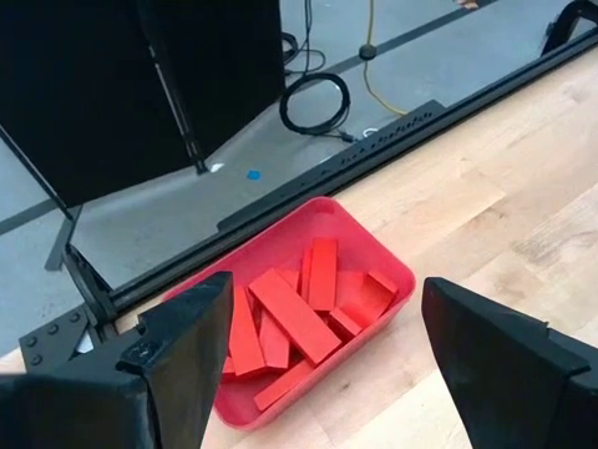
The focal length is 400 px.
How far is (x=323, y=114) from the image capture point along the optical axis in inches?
68.95

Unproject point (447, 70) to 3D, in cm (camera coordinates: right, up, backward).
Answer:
(69.1, 71.3, -187.6)

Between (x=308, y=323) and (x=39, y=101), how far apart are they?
1.26m

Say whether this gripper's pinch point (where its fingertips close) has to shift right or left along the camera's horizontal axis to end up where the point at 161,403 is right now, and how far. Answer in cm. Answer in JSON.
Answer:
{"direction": "left", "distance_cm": 3.0}

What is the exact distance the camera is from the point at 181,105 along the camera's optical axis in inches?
54.53

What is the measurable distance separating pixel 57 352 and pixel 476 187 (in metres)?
0.46

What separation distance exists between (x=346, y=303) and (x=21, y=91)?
4.109ft

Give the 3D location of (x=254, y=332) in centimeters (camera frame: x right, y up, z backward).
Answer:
(-3.6, -8.9, -33.1)

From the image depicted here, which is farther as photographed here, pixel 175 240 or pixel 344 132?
pixel 344 132

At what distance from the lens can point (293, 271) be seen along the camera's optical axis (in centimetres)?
37.7

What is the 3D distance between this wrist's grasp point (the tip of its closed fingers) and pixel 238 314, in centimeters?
24.3

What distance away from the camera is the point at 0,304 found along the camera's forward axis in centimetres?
134.6

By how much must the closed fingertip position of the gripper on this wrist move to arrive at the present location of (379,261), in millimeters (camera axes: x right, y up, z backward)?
(60, -12, -241)

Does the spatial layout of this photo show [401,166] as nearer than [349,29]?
Yes

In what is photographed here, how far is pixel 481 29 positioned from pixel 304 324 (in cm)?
221.8

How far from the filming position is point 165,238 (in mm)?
1462

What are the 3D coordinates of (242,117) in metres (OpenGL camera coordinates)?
(-0.235, 0.441, -1.675)

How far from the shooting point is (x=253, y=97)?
1.66 meters

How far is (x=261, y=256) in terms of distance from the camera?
0.37m

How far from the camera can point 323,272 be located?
0.37 m

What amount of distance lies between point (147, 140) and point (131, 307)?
1.19 metres

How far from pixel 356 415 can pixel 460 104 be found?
392 millimetres

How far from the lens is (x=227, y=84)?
1.51 metres

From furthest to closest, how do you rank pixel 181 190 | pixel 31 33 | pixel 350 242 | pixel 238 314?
pixel 181 190
pixel 31 33
pixel 350 242
pixel 238 314

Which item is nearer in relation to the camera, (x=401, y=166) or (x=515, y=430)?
(x=515, y=430)

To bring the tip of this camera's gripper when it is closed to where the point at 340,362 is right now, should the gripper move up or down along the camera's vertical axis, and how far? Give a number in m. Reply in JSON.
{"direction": "down", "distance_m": 0.096}

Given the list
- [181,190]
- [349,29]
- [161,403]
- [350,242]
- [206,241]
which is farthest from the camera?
[349,29]
